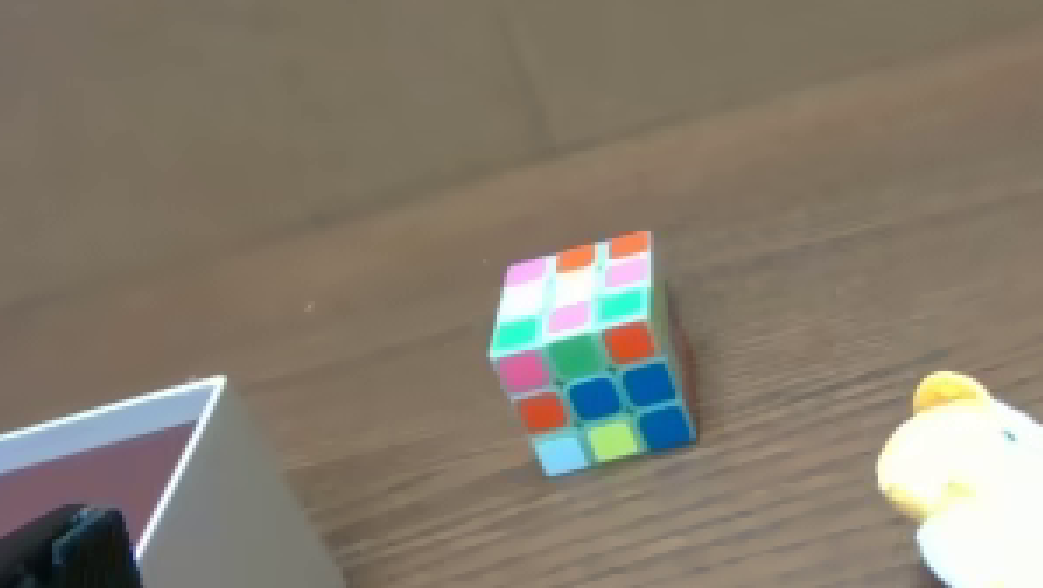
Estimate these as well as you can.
the puzzle cube near (x=586, y=351) grip opening:
6.1 centimeters.
lens-to-puzzle cube near (x=586, y=351) distance:
37.6 centimeters.
